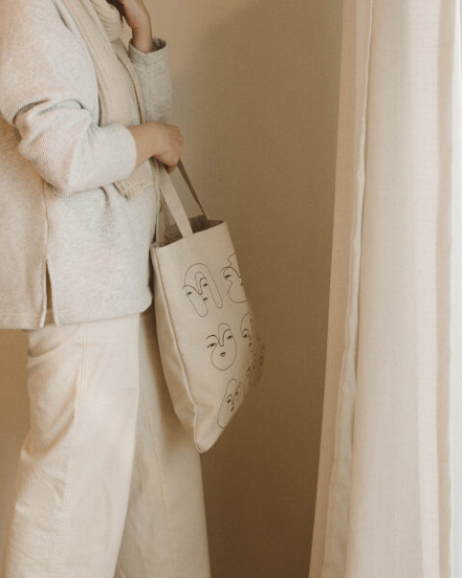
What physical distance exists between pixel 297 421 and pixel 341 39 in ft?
2.89

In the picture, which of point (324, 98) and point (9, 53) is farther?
point (324, 98)

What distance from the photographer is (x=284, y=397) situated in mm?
2002

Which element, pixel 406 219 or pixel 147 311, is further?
pixel 147 311

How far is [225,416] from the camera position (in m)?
1.57

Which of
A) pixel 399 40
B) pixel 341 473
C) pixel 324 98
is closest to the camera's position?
pixel 399 40

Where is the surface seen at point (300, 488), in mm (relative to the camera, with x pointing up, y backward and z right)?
(-465, -2021, 163)

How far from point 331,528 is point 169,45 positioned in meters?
1.10

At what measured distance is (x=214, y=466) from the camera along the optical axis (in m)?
2.01

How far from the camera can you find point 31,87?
1318 millimetres

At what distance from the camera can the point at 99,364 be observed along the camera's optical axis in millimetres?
1473

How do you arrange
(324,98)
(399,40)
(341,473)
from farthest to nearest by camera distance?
(324,98), (341,473), (399,40)

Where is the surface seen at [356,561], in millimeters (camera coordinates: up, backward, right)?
(-392, -1250, 181)

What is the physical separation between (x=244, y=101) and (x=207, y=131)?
107 mm

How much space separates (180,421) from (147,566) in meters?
0.30

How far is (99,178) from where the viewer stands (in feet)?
4.53

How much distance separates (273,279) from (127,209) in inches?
22.4

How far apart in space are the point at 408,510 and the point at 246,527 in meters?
0.81

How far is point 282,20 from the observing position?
74.8 inches

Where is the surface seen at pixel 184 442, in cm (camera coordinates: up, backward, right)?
(-30, -172, -9)

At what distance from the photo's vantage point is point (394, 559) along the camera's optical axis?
1.28 m

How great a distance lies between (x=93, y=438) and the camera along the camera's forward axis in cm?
148

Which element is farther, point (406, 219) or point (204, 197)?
point (204, 197)
